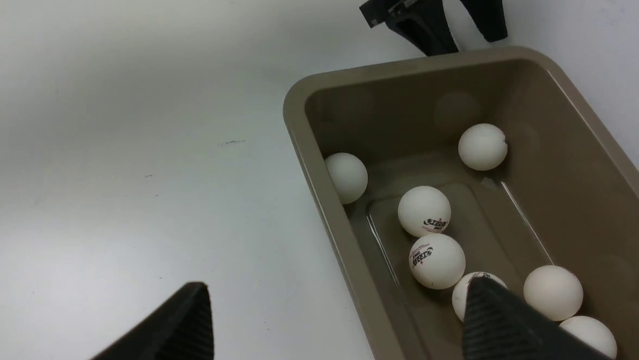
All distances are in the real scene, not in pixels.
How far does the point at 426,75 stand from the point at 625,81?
144mm

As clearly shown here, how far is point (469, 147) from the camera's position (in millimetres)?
420

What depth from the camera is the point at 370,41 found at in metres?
0.505

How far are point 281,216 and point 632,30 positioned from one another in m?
0.286

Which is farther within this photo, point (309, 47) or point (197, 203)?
point (309, 47)

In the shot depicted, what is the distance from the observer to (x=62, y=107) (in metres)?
0.401

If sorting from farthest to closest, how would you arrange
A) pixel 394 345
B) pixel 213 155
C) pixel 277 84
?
pixel 277 84, pixel 213 155, pixel 394 345

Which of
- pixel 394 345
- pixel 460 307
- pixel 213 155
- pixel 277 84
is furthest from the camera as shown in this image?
pixel 277 84

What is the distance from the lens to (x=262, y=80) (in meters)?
0.453

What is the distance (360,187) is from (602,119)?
19.6cm

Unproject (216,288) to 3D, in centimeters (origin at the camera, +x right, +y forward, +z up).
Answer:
(-7.1, 34.3, -7.5)

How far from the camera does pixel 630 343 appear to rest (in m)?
0.356

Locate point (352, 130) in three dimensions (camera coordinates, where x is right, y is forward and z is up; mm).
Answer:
(26, 385, 39)

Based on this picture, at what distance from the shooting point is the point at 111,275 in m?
0.335

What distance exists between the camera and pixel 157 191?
1.228ft

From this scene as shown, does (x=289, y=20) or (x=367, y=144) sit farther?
(x=289, y=20)

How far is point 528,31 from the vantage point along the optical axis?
438 millimetres

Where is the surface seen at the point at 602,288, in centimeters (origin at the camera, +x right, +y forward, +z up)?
(21.3, 37.0, -8.2)

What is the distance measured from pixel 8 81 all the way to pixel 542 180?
1.448ft

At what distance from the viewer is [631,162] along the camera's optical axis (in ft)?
1.143

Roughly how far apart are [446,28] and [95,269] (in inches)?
12.91

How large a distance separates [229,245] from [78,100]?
17.8 centimetres
